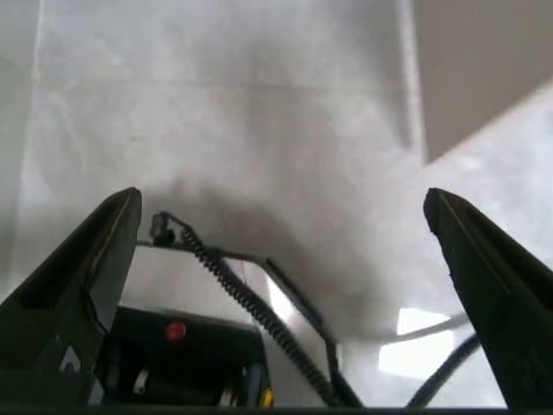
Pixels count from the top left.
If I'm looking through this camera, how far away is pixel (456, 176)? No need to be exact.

About 69cm from the camera.

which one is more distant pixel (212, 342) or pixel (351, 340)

Pixel (351, 340) is deeper.

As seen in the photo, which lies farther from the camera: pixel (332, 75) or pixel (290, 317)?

That would be pixel (332, 75).

